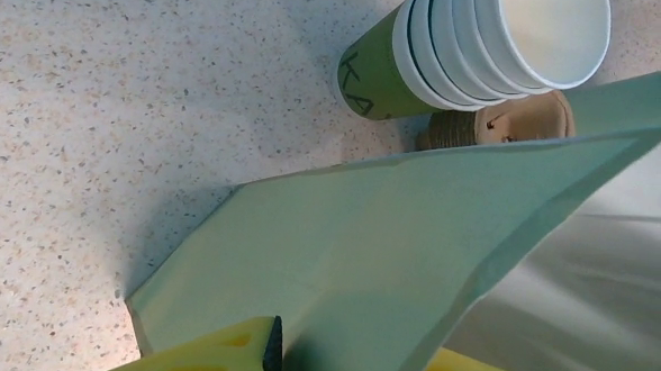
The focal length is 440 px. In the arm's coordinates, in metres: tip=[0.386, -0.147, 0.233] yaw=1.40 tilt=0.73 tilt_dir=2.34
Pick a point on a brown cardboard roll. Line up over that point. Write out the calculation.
Brown cardboard roll: at (540, 116)
Where the gripper would land: (152, 259)
Error right in the image ≈ 0.279 m
Error up in the image ≈ 0.110 m
Image right, in the arm's axes = (cos(yaw), sin(yaw)) = (cos(1.40), sin(1.40)) = (0.170, 0.985)
Image up, in the arm's axes = (-sin(yaw), cos(yaw)) = (-0.985, 0.170)
Move = error right × image right + error up × image up = 0.279 × (0.170, 0.985) + 0.110 × (-0.985, 0.170) = (-0.061, 0.294) m
Goal = tip + move = (0.386, -0.147) + (-0.061, 0.294) = (0.325, 0.147) m
Length of the move = √((-0.061)² + 0.294²) = 0.300 m
Lined up already (within 0.02 m)? 0.300 ≥ 0.02, so no
